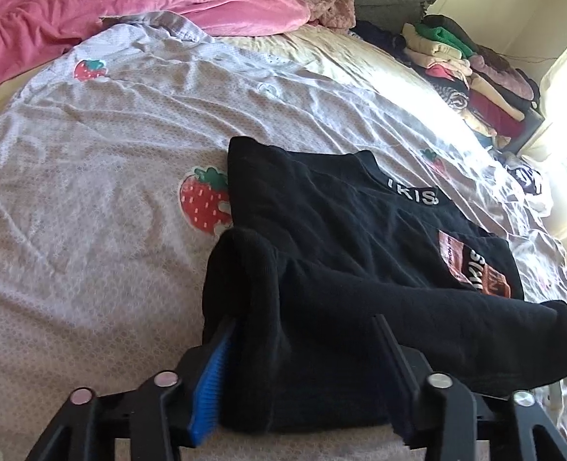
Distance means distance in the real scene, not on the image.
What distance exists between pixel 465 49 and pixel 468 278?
179.9 centimetres

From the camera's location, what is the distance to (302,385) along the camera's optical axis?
0.146 meters

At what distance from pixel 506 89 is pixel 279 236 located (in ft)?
6.704

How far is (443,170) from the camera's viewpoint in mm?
477

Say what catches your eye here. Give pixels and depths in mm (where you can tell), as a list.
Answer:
- pink quilt (59, 13)
- small black sweater (351, 232): 228 mm

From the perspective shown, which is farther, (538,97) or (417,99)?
(538,97)

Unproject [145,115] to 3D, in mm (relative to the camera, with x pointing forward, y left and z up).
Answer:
(272, 144, 121)

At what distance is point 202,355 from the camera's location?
0.302ft

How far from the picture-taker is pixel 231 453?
0.397 feet

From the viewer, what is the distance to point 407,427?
0.195 ft

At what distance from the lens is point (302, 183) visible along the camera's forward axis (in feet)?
0.822

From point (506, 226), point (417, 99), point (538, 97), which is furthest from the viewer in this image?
point (538, 97)

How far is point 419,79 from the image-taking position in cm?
119.7

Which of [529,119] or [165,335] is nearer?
[165,335]

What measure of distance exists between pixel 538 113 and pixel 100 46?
2.345 m

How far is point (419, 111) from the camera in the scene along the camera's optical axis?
745 millimetres

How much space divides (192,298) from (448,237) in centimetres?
27.7

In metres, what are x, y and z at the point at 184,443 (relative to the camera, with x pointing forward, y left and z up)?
(0.059, 0.026, -0.053)
